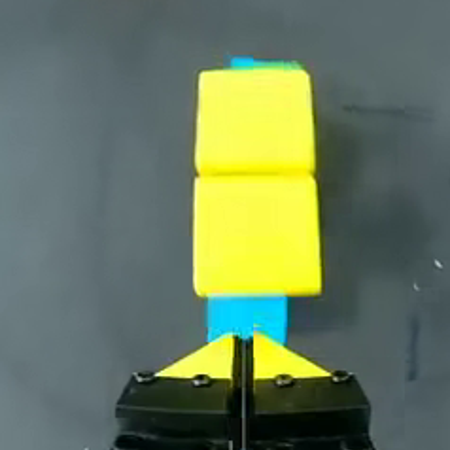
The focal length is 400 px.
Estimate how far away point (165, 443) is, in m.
0.067
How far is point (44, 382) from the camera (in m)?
0.167
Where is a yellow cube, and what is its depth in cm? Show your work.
Location: (256, 239)
Opposite edges: (193, 236), (318, 236)
Apparent span = 318 - 193 = 125 px
True span ≈ 3.1 cm
Depth = focal length * true span / apparent span = 400 * 3.1 / 125 = 9.9 cm
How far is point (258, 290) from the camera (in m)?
0.094
